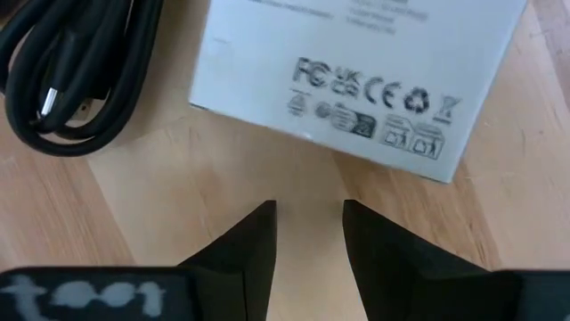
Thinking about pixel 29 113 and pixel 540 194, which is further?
pixel 540 194

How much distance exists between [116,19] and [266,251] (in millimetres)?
82

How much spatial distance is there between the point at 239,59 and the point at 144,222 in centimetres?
7.7

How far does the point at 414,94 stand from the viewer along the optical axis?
0.225 ft

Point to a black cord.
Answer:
[72,71]

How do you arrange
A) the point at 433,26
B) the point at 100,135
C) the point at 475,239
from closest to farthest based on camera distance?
the point at 433,26 → the point at 100,135 → the point at 475,239

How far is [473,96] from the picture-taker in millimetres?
68

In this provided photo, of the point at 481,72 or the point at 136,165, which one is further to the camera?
the point at 136,165

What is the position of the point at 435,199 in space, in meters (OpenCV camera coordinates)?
(0.058, 0.014, 0.112)

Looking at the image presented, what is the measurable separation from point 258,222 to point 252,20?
0.174 feet

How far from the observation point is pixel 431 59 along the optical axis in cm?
6.7

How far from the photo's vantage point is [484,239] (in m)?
0.114

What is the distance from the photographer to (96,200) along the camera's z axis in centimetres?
11.0

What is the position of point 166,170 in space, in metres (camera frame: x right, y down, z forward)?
(-0.046, 0.003, 0.110)

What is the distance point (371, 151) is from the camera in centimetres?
7.2

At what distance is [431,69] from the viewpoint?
2.65 inches

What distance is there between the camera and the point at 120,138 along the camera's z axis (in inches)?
4.28

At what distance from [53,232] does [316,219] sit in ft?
0.336
